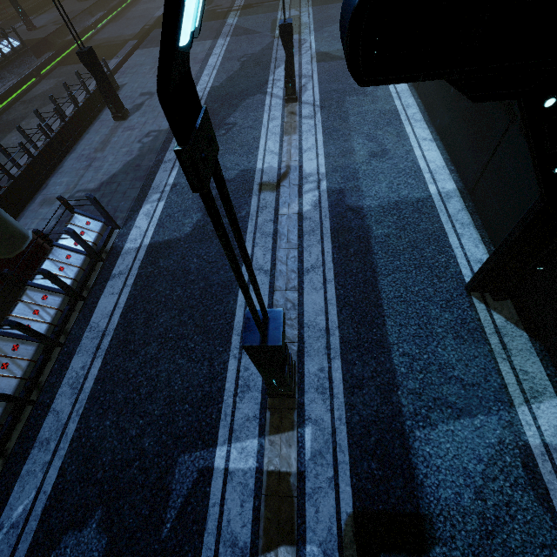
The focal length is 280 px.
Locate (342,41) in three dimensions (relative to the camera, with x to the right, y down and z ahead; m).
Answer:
(0.58, -2.17, 2.55)

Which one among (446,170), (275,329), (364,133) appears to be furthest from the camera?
(364,133)

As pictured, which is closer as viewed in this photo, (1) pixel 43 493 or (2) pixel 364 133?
(1) pixel 43 493

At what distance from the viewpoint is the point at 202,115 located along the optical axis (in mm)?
1389

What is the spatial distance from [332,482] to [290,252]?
15.5 feet

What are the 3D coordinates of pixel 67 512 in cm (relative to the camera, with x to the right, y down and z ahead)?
(-345, 382, 456)

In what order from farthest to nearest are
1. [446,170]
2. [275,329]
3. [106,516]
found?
[446,170] → [106,516] → [275,329]

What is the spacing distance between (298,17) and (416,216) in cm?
1812

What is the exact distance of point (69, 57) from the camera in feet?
72.5

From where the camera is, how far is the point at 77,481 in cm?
479

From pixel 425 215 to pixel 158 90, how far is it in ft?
24.8

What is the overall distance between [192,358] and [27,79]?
25.4m

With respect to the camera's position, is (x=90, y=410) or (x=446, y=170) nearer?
(x=90, y=410)

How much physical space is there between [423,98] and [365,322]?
363 inches

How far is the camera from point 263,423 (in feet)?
16.4

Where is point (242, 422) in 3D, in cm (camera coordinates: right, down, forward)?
(-65, 259, 501)

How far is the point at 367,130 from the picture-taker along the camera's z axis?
31.9 feet

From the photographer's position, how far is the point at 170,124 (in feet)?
3.84

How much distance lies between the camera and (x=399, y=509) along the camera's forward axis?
411 cm

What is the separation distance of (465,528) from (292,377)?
124 inches

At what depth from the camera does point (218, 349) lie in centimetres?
583

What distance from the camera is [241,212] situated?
26.6ft

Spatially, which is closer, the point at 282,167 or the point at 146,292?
the point at 146,292
